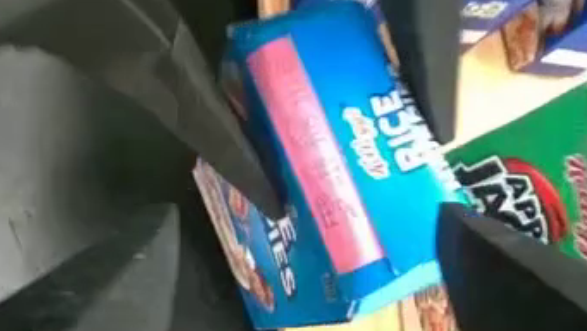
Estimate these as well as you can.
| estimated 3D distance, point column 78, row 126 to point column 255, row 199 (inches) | 6.9 |
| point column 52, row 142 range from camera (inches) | 10.6 |
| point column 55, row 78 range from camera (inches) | 10.9 |
